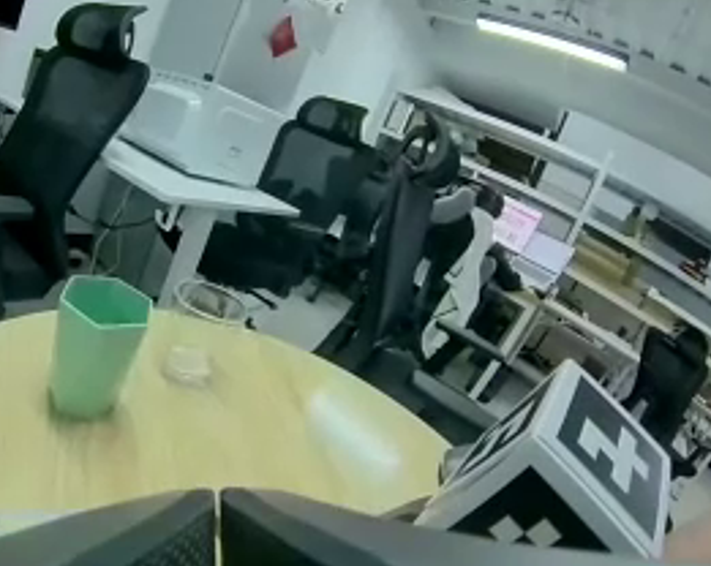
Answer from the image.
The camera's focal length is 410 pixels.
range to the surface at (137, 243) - 2.4 meters
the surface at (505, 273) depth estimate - 3.6 meters
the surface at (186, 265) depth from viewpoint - 1.5 meters
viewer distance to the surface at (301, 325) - 3.6 meters
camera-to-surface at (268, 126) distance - 1.5 meters
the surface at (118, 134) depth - 1.5 meters
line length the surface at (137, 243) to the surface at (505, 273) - 2.9 meters
